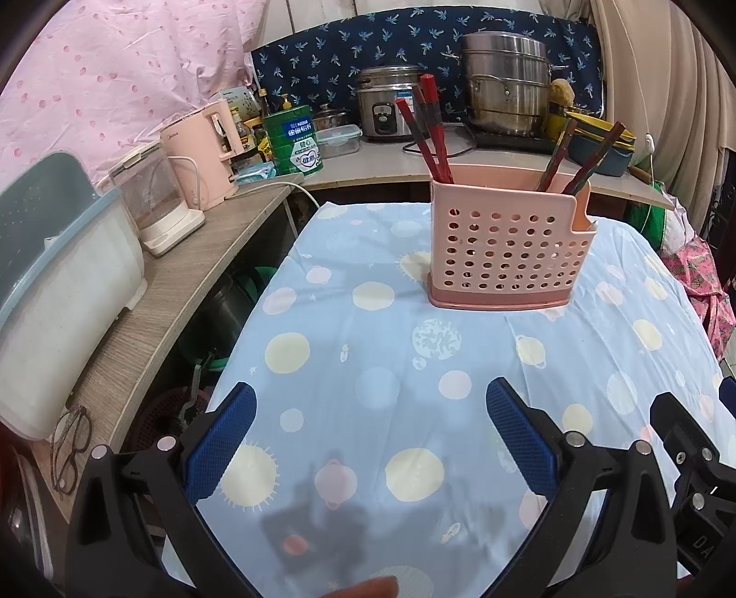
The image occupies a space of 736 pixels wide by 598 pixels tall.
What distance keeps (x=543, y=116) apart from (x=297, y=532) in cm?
102.0

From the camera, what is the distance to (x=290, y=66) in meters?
0.850

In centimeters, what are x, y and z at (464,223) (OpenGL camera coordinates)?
(8.6, 6.8, -23.8)

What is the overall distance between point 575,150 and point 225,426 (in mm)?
928

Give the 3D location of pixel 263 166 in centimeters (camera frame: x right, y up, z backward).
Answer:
(-29.7, 37.3, -70.0)

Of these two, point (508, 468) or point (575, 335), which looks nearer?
point (508, 468)

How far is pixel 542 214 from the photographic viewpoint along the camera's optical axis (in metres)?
0.212

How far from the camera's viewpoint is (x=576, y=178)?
0.186 metres

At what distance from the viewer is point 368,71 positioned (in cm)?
66.0

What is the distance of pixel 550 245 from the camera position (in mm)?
235

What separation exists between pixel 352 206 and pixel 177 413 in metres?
0.602

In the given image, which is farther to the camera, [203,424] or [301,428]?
[301,428]

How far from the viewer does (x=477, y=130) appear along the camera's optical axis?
69.1 centimetres

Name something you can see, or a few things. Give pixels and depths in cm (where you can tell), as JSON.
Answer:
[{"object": "pink perforated utensil holder", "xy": [506, 249], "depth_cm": 24.6}, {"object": "clear kettle", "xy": [152, 203]}, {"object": "wooden side counter", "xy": [152, 299], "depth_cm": 34.3}, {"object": "white-and-blue bin", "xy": [51, 295]}, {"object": "blue dotted cloth", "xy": [391, 368], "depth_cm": 26.5}, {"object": "rice cooker", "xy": [387, 108], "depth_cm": 70.9}]

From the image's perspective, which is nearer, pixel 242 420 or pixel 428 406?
pixel 242 420

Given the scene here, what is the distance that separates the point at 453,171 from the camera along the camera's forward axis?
258 mm

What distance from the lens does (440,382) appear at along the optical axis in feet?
0.814

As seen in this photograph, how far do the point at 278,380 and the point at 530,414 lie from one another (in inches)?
9.82
